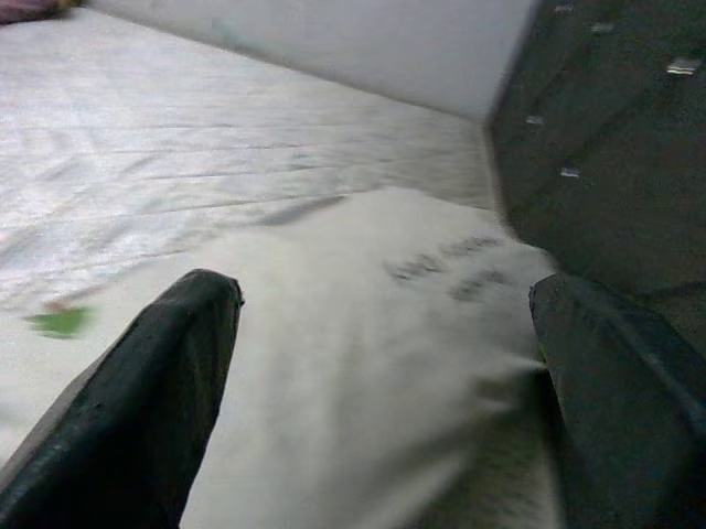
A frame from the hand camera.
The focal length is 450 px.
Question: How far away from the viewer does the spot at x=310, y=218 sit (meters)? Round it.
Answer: Looks like 0.46 m.

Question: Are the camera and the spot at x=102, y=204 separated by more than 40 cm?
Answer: yes

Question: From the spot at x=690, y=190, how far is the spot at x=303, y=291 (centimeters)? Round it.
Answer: The distance is about 33 cm.

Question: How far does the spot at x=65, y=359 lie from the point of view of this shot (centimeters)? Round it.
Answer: It's about 29 cm away.

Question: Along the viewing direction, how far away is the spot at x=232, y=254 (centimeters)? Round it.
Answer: Maybe 38 cm.

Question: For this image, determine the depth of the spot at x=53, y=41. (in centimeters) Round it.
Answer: The depth is 104 cm.

